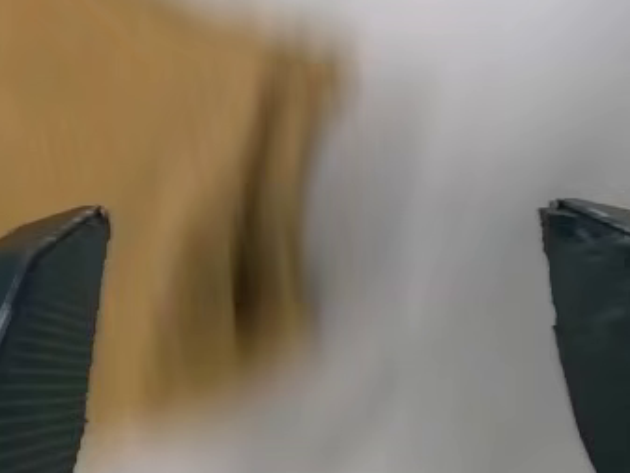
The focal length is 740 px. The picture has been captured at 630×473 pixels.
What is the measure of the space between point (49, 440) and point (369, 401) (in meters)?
0.08

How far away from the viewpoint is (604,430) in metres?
0.09

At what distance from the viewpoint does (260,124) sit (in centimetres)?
16.6

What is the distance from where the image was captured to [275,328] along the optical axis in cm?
14.9

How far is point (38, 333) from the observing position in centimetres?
7.2

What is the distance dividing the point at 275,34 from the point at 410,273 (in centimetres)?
7.0

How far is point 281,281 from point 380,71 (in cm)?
5.5

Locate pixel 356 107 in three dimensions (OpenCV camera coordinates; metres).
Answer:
(0.009, -0.030, 0.169)

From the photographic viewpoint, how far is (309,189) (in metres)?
0.16

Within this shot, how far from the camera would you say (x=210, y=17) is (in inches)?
7.41

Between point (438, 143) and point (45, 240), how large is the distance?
0.329 feet

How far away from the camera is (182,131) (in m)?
0.17

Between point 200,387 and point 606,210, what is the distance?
0.291 ft

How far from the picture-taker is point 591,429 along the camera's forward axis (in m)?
0.09

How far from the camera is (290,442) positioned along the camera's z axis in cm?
14.5

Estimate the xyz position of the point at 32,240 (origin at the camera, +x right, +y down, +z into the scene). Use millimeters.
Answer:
(-31, 0, 79)

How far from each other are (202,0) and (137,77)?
32 mm

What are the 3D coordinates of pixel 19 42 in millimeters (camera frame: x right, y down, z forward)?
(-82, -54, 195)
